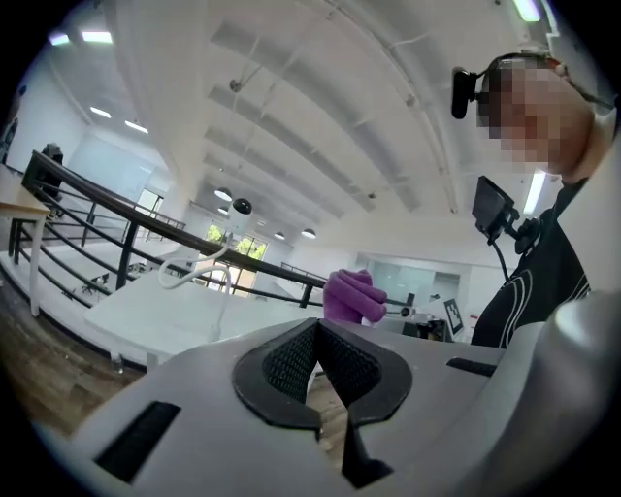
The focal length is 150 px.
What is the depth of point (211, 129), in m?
3.311
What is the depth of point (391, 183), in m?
3.372
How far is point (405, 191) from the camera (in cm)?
359.3
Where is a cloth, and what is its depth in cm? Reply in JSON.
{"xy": [352, 295], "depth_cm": 16.6}
